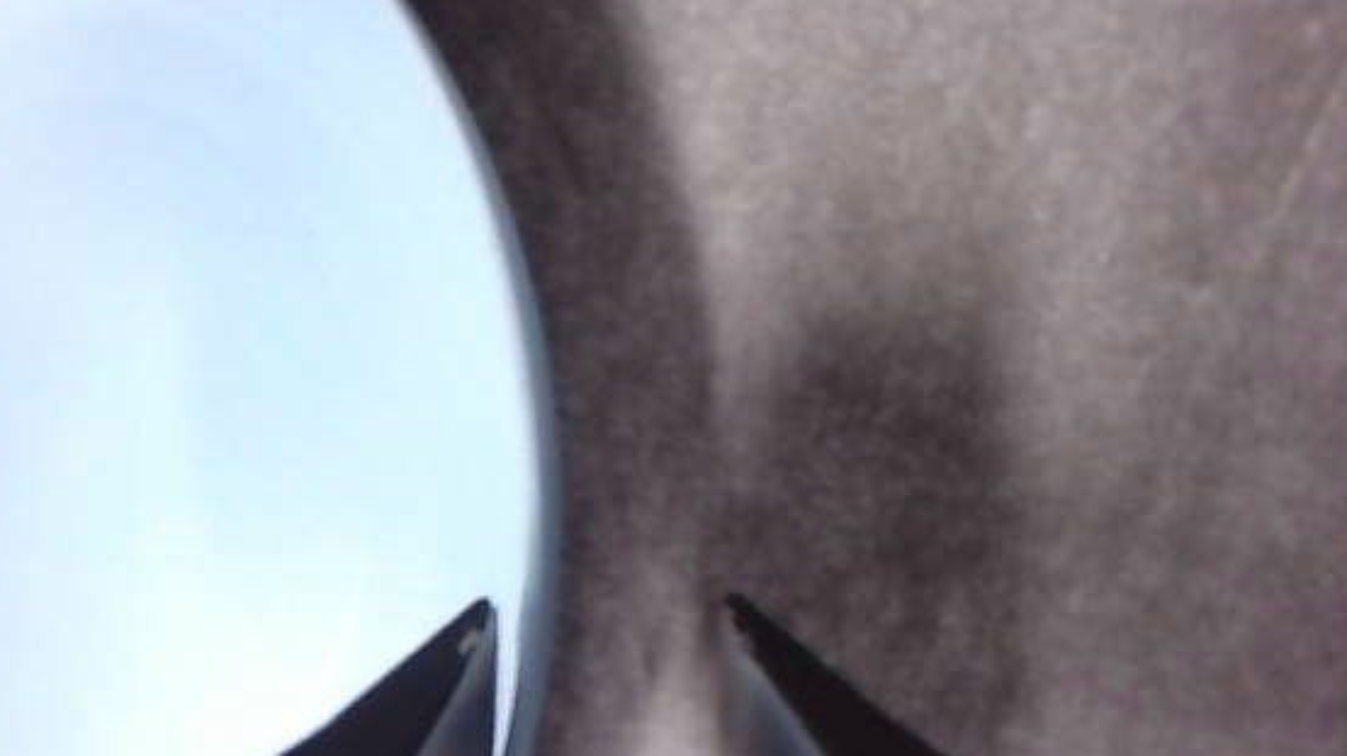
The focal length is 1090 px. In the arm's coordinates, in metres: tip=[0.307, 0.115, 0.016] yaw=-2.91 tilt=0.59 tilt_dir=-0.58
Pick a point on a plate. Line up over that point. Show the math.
Plate: at (132, 322)
Going straight down, the gripper lands at: (654, 612)
Offset right in the picture: about -0.088 m
Offset up in the picture: about 0.041 m
Picture right, in the arm's axes = (cos(yaw), sin(yaw)) = (cos(-2.91), sin(-2.91)) = (-0.973, -0.230)
Picture up, in the arm's axes = (-sin(yaw), cos(yaw)) = (0.230, -0.973)
Move = offset right * picture right + offset up * picture up = -0.088 * (-0.973, -0.230) + 0.041 * (0.230, -0.973) = (0.095, -0.020) m
New position = tip + move = (0.307, 0.115) + (0.095, -0.020) = (0.402, 0.095) m
Distance to move = sqrt(0.095^2 + (-0.020)^2) = 0.097 m
Lined up to begin with (within 0.02 m)? 0.097 >= 0.02, so no
